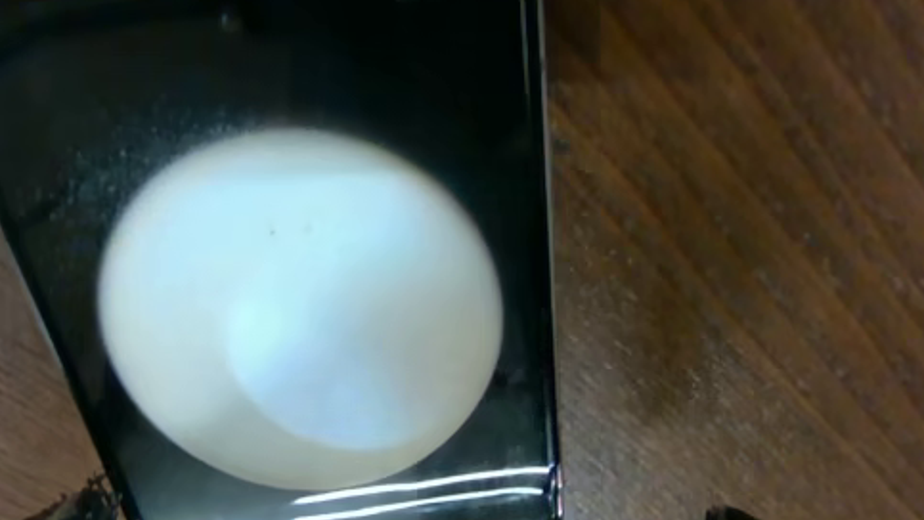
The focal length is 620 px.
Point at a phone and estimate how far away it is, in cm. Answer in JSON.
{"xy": [104, 69], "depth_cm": 7.6}
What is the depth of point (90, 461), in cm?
10.8
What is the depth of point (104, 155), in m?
0.080
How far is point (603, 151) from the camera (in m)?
0.091
